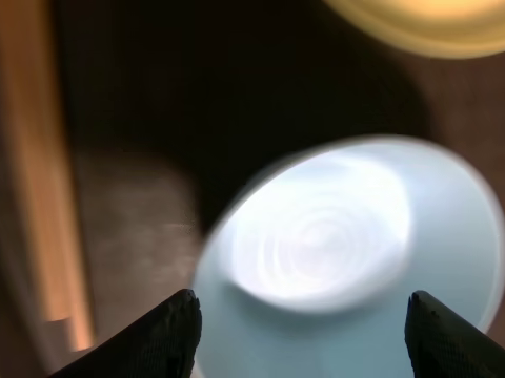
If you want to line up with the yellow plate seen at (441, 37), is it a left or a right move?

Right.

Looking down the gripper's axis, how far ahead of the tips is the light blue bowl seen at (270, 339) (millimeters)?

44 millimeters.

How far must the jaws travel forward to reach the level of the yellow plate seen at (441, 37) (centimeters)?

8.4 centimeters.

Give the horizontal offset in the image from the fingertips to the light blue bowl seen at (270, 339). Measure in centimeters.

Left: 1.2 centimeters.

